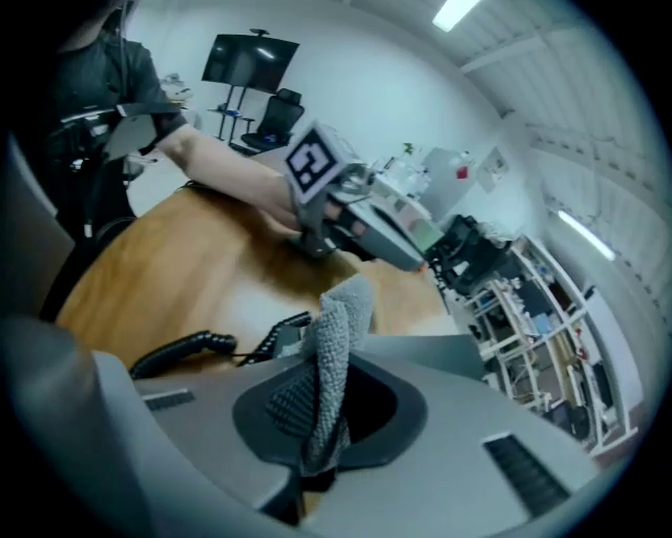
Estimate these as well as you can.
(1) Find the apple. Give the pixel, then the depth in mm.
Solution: I don't see the apple anywhere in the frame.
